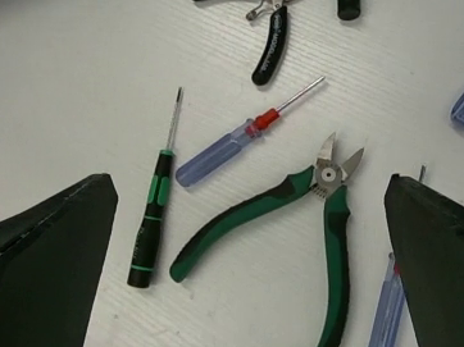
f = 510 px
Q1. Would shifting the gripper to the left, as the camera sees it, shrink its sideways misalignment with the thicker black-and-green handle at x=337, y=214?
A1. no

Q2. Of left or right, which half of the picture lacks the thicker black-and-green handle?
A2. left

